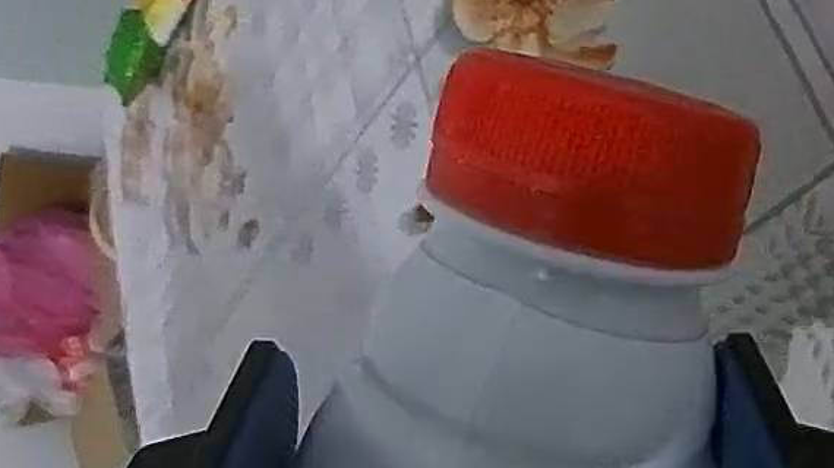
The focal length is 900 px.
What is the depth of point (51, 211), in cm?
130.9
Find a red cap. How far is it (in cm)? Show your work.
Position in the image: (555, 154)
Edges: (434, 125), (747, 200)
Size in pixels = sqrt((747 - 434)**2 + (200 - 125)**2) = 322 px
Actual size ~ 3.9 cm
Depth = focal length * actual size / size in pixels = 900 * 3.9 / 322 = 10.9 cm
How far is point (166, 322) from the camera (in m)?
0.477
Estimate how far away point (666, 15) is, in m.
0.193
